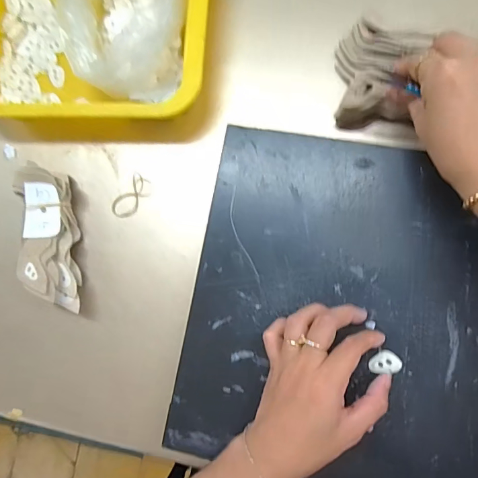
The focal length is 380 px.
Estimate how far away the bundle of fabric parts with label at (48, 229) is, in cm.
37.7
